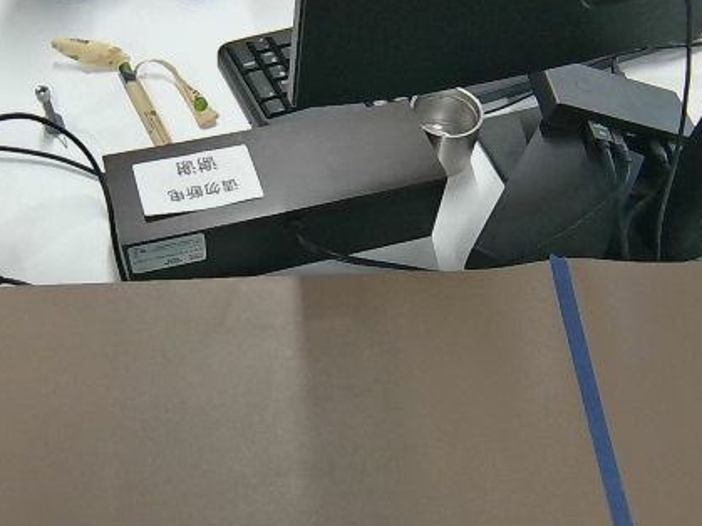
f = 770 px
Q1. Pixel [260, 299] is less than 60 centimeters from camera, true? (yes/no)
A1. yes

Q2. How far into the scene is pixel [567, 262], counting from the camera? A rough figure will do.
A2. 46 centimeters

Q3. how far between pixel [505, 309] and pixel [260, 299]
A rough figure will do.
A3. 14 centimeters

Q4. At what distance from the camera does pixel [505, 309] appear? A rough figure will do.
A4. 44 centimeters

